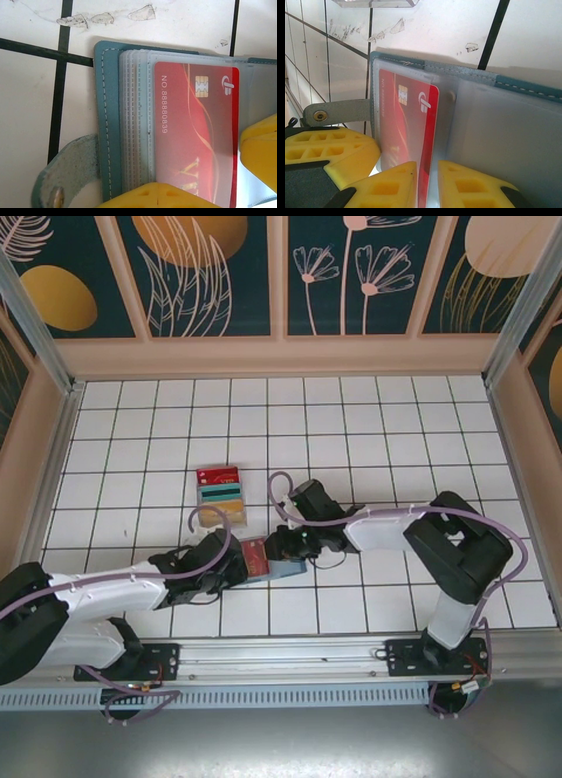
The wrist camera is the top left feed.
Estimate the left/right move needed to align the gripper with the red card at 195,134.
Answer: 20 mm right
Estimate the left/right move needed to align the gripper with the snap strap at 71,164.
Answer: 34 mm left
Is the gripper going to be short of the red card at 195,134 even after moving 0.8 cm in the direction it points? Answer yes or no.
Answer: yes
